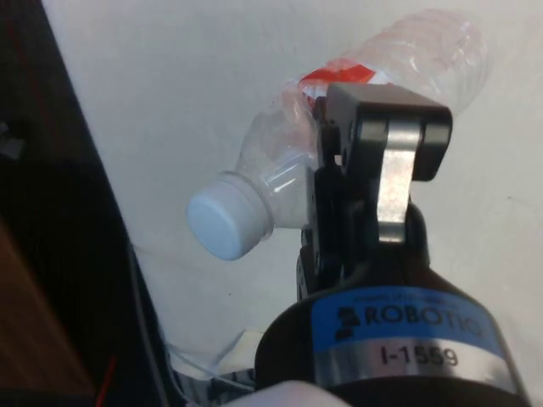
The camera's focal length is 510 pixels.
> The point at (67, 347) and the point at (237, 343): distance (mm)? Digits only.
357
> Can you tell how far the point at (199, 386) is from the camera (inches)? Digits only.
36.6
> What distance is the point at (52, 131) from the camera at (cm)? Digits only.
159.1
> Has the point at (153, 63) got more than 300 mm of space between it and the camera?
yes
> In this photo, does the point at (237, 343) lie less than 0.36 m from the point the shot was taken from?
no
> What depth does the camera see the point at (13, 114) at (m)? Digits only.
1.560
